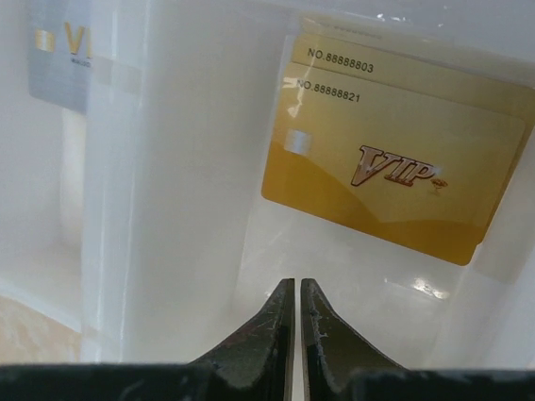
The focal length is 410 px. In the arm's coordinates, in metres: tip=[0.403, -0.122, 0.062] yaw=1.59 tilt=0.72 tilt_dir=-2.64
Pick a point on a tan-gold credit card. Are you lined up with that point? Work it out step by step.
Tan-gold credit card: at (390, 159)
Spot straight below the gripper: (333, 254)
Gap right in the image ≈ 0.027 m
Gap up in the image ≈ 0.044 m
Image right, in the arm's axes = (cos(yaw), sin(yaw)) = (cos(1.59), sin(1.59)) = (-0.019, 1.000)
Image up, in the arm's axes = (-sin(yaw), cos(yaw)) = (-1.000, -0.019)
Move = gap right * image right + gap up * image up = 0.027 * (-0.019, 1.000) + 0.044 * (-1.000, -0.019) = (-0.045, 0.026) m
Target = tip + move = (0.403, -0.122) + (-0.045, 0.026) = (0.358, -0.096) m
Length of the move = sqrt((-0.045)^2 + 0.026^2) = 0.052 m
Lined up (within 0.02 m)? 0.052 >= 0.02, so no
